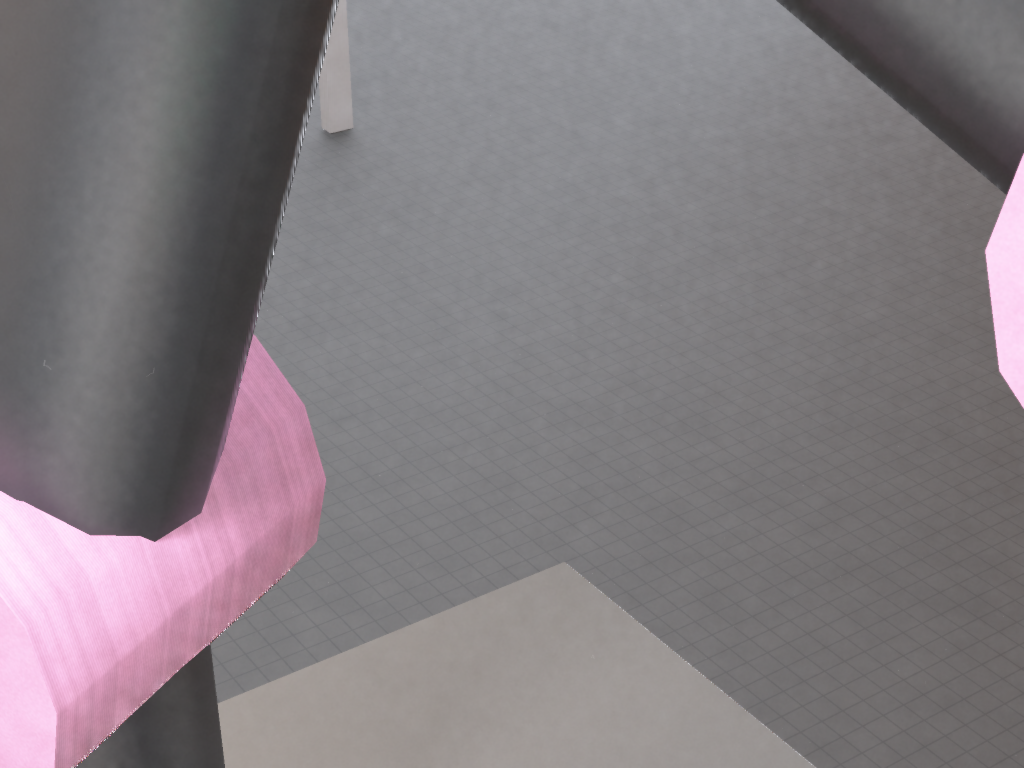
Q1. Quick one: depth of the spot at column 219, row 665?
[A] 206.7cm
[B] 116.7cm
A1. A

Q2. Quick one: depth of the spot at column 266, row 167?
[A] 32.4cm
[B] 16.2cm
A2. A

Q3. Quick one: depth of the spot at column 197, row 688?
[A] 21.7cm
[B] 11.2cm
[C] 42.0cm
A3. C

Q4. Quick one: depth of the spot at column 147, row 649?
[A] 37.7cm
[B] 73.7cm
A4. A

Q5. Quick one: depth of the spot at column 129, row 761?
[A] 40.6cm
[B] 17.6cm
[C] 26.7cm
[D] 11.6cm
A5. A

